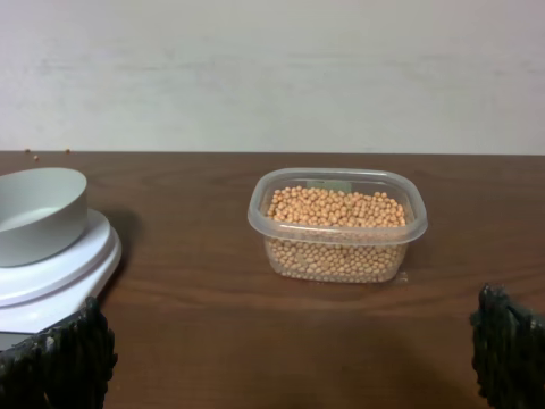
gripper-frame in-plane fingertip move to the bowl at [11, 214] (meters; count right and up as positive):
(-0.285, -0.098)
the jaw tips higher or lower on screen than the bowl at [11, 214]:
lower
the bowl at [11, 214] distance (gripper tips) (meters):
0.403
